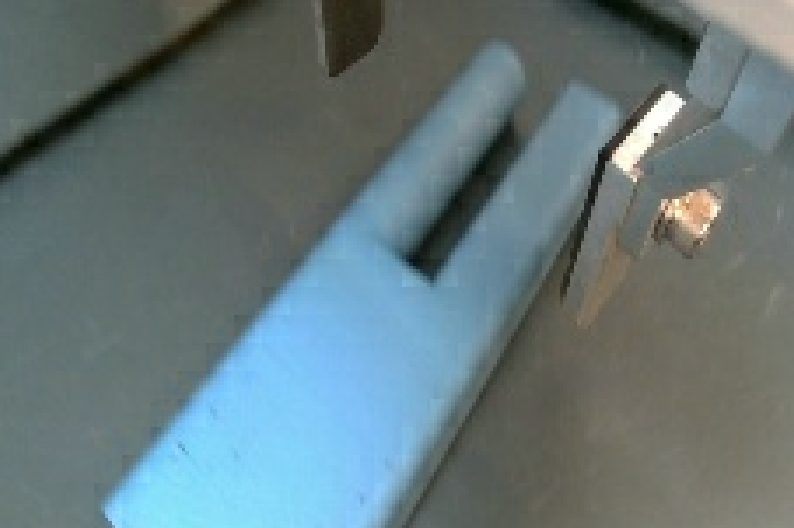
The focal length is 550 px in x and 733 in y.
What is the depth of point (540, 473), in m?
0.13
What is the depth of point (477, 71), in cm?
17.7
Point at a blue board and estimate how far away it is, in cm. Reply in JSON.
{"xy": [274, 501], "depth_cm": 11.2}
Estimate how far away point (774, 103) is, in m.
0.08
